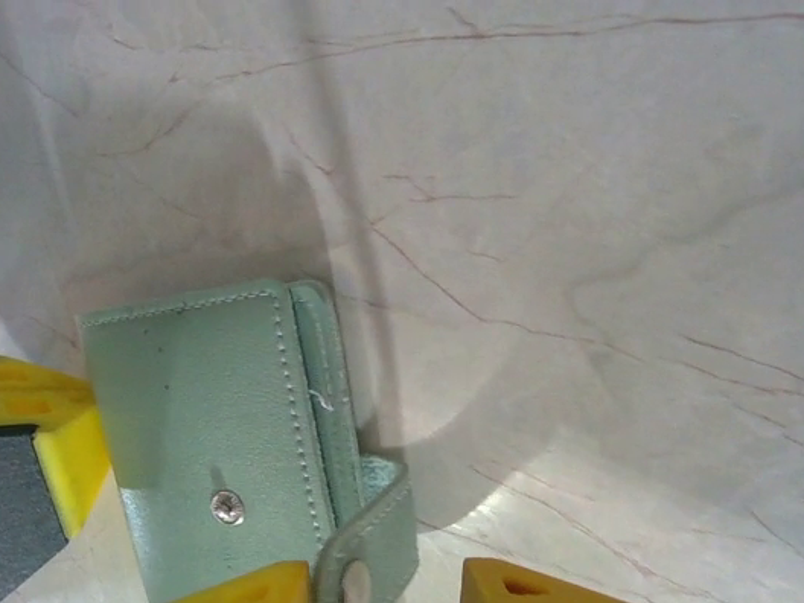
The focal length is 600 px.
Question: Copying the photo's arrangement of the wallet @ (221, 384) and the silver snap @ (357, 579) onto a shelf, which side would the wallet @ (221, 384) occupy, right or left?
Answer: left

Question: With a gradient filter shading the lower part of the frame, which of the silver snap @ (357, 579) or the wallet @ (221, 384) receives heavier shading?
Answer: the silver snap

